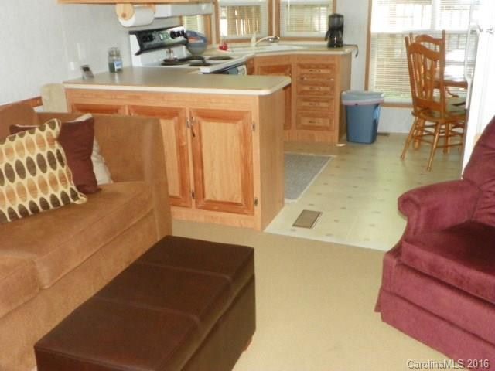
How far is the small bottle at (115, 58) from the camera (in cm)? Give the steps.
Edge pixels: (113, 47), (116, 72)
Actual size ≈ 19.8 cm
Size in pixels = √((116 - 113)² + (72 - 47)²) = 25 px
Focal length ≈ 560 px
Distance from the camera = focal length · actual size / size in pixels = 560 · 19.8 / 25 = 443.5 cm
